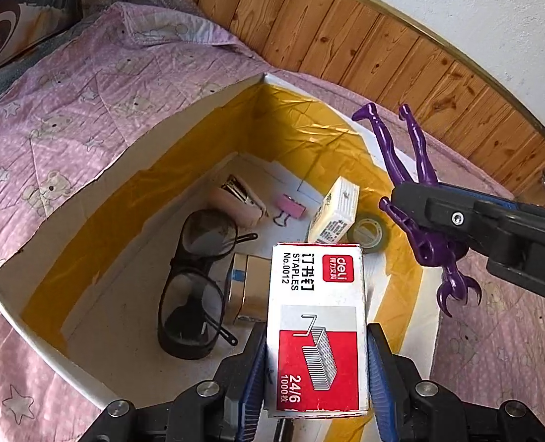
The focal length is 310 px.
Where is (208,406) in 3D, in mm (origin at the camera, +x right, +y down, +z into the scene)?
(-19, 49, 70)

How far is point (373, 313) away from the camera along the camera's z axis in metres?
0.28

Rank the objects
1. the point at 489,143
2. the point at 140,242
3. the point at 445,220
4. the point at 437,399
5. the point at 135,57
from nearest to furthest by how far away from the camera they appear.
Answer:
the point at 437,399 → the point at 445,220 → the point at 140,242 → the point at 135,57 → the point at 489,143

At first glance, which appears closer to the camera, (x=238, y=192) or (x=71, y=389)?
(x=71, y=389)

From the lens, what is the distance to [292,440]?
0.20 m

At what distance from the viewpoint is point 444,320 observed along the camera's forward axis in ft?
1.06

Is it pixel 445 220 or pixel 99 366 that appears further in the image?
pixel 99 366

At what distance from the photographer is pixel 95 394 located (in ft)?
0.30

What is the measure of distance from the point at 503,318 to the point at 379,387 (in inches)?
17.29

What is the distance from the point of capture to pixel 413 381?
7.4 cm

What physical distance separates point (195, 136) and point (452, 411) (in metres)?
0.26

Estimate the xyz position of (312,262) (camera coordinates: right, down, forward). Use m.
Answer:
(0.016, 0.017, 0.121)

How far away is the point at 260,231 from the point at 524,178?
29.28 inches

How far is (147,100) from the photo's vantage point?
407 mm

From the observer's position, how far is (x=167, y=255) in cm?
26.9

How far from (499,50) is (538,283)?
0.67 meters

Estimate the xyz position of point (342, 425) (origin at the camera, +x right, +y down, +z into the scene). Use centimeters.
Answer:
(4.8, 15.3, 18.6)

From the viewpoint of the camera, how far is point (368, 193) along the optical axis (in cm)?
33.1

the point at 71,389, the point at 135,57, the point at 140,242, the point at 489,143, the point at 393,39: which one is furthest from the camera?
the point at 489,143

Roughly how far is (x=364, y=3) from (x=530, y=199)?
59.5 cm

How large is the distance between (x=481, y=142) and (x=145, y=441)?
0.79m

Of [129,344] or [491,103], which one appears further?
[491,103]

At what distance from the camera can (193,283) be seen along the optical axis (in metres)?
0.24
